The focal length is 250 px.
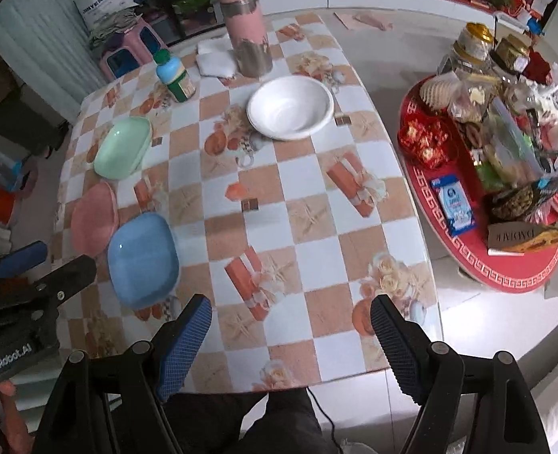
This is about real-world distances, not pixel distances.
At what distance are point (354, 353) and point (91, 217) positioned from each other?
519mm

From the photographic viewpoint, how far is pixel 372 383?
2.333 ft

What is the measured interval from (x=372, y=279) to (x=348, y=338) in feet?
0.275

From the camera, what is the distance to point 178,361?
7.8 centimetres

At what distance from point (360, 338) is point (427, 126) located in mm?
555

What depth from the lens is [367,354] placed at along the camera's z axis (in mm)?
280

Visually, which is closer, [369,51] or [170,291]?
[170,291]

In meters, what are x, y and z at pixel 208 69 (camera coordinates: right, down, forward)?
(-0.151, -0.329, 0.426)

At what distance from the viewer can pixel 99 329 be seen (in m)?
0.338

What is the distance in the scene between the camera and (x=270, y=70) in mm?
423

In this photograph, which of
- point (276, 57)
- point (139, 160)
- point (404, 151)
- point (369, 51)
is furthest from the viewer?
point (369, 51)

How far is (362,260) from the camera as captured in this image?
1.023 ft

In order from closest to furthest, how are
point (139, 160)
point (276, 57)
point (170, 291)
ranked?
point (170, 291) → point (139, 160) → point (276, 57)

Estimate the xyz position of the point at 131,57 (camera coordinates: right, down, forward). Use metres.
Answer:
(-0.987, -1.116, 1.124)

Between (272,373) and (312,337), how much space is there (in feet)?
0.247

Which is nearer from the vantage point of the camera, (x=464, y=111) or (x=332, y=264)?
(x=332, y=264)

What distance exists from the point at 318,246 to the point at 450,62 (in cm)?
71.1

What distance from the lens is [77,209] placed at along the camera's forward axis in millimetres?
383

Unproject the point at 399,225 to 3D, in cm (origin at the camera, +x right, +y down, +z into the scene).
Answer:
(16.7, -0.2, 31.3)

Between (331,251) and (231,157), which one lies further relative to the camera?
(231,157)

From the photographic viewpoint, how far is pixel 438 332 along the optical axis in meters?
0.270

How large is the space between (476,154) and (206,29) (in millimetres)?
1705

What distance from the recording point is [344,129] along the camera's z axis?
360mm
